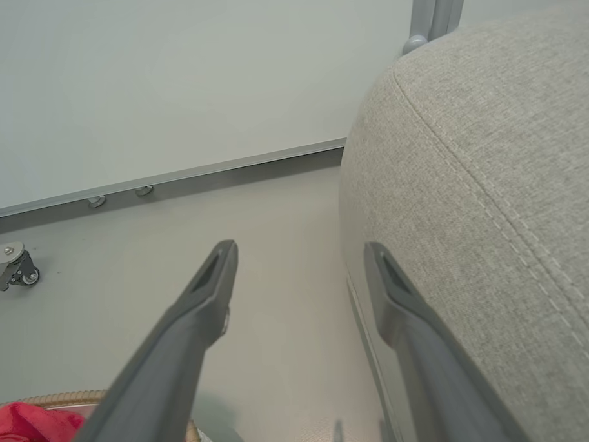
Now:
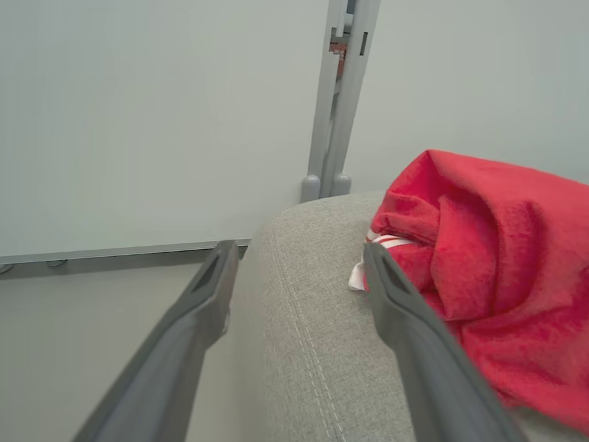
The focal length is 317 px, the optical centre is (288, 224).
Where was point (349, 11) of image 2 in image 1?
out of view
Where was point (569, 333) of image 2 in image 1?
out of view
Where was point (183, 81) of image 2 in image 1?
out of view
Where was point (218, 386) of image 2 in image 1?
[325, 302]
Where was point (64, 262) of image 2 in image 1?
[151, 190]
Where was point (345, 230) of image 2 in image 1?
[532, 47]
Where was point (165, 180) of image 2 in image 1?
[232, 73]
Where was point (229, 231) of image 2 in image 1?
[314, 131]
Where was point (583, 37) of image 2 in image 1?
out of view
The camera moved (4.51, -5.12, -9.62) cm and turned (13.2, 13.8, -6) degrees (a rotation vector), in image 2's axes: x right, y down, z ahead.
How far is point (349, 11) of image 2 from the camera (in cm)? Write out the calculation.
Match in image 1: out of view, so can't triangulate
Depth by eye ≈ 51.2 cm
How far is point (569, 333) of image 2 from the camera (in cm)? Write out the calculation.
Match in image 1: out of view, so can't triangulate
Depth by eye ≈ 15.9 cm
